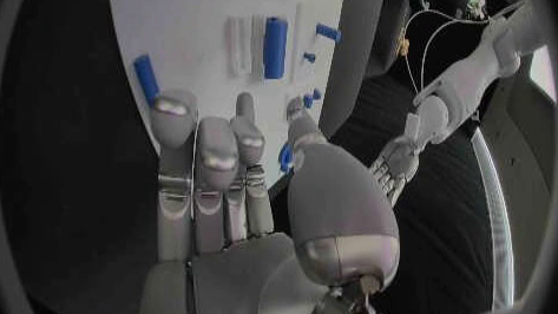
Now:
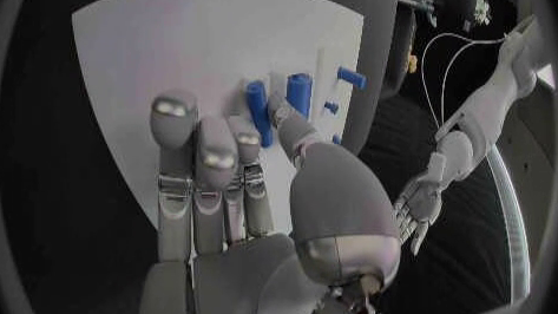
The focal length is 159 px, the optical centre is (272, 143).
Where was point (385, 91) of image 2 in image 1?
[374, 68]
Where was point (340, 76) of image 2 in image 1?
[318, 30]
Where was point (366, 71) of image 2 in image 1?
[349, 37]
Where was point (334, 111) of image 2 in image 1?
[312, 60]
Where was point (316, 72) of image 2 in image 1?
[295, 24]
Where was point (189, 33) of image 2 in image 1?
out of view
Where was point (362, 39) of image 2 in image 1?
[344, 5]
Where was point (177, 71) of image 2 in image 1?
[183, 4]
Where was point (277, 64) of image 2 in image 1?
[261, 10]
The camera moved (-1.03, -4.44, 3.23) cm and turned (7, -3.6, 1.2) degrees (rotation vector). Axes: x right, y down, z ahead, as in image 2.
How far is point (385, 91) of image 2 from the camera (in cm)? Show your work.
Match in image 1: (374, 68)
Lens distortion: too large to triangulate
Depth ≈ 113.6 cm
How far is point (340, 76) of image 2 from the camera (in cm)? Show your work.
Match in image 1: (318, 30)
Lens distortion: too large to triangulate
Depth ≈ 22.2 cm
